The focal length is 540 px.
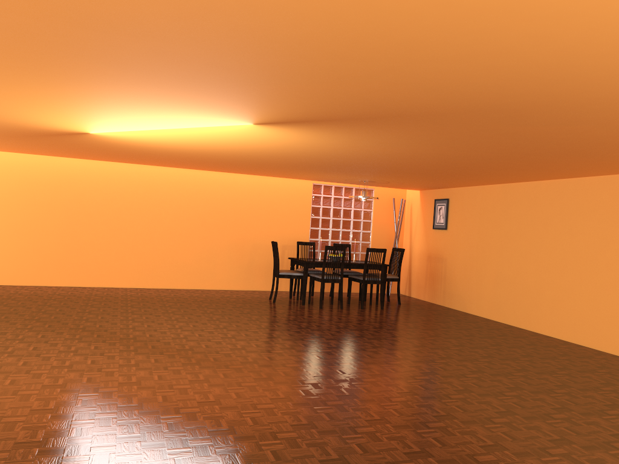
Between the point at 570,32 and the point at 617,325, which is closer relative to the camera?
the point at 570,32

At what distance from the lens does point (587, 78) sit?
7.31 feet

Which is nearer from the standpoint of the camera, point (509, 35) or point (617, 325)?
point (509, 35)

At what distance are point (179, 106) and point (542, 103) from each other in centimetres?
206

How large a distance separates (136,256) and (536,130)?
583 cm

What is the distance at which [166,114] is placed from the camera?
3585 mm

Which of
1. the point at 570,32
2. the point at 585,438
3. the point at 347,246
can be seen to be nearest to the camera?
the point at 570,32

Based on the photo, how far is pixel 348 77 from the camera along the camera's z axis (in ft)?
8.01

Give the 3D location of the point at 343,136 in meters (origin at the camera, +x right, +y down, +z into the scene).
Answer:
(0.25, -0.71, 3.99)

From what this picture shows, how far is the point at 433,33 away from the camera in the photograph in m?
1.84

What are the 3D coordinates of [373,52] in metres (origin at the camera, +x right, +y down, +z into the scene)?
(0.25, -0.69, 2.07)

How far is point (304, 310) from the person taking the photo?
6571 mm

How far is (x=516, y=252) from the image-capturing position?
6402 mm

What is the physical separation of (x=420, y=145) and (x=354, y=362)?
69.5 inches

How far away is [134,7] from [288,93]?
1.14 metres

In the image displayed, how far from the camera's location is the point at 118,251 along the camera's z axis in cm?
752

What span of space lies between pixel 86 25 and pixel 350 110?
156 centimetres

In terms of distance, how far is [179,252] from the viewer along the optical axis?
7.79 meters

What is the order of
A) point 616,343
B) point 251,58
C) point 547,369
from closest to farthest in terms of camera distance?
point 251,58 < point 547,369 < point 616,343

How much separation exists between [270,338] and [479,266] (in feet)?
11.3

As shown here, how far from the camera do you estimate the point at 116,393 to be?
10.1 ft

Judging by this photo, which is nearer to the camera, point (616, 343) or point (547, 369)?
point (547, 369)

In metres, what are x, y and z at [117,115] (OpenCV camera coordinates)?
(-1.33, -0.81, 3.72)
